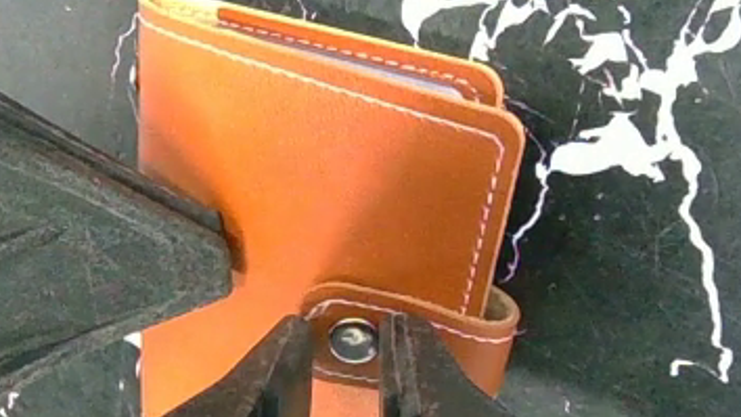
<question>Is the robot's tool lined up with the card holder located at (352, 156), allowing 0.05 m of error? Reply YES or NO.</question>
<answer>YES</answer>
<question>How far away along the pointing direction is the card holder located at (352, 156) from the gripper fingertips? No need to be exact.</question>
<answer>0.02 m</answer>
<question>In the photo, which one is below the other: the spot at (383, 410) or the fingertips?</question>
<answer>the spot at (383, 410)</answer>
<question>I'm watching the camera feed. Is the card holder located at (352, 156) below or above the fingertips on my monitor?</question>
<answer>above</answer>
